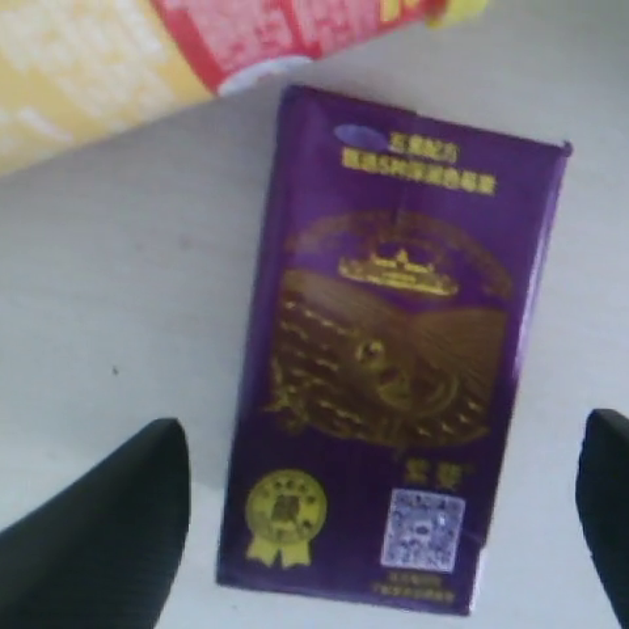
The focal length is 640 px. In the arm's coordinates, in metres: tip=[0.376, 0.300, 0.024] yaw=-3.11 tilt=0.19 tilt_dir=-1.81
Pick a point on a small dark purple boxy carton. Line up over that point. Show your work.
Small dark purple boxy carton: at (409, 219)
Spot straight below the gripper: (383, 458)
Offset right in the image: about 0.002 m
Offset up in the image: about 0.045 m
Image right, in the arm's axes = (cos(yaw), sin(yaw)) = (cos(-3.11), sin(-3.11)) = (-1.000, -0.032)
Image up, in the arm's axes = (-sin(yaw), cos(yaw)) = (0.032, -1.000)
Move = offset right * image right + offset up * image up = 0.002 * (-1.000, -0.032) + 0.045 * (0.032, -1.000) = (-0.001, -0.045) m
Target = tip + move = (0.376, 0.300) + (-0.001, -0.045) = (0.375, 0.255) m
Distance to move = sqrt((-0.001)^2 + (-0.045)^2) = 0.045 m
Lined up already (within 0.02 m)? 0.045 >= 0.02, so no
